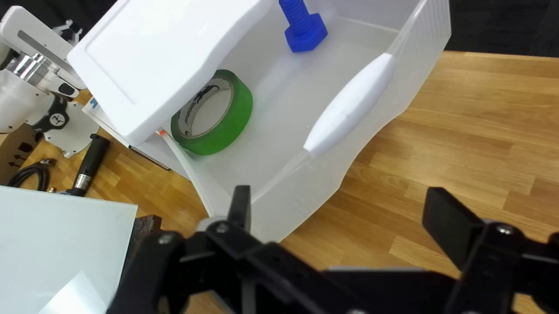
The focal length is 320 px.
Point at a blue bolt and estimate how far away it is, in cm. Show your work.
Position in the image: (303, 36)
Endpoints: (288, 26), (322, 20)
Apparent size = sqrt((322 - 288)^2 + (26 - 20)^2) = 35 px
Actual size ≈ 4.0 cm
Distance from the camera = focal length * actual size / apparent size = 320 * 4.0 / 35 = 36.6 cm
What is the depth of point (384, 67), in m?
0.22
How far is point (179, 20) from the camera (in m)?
0.39
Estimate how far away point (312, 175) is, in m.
0.24
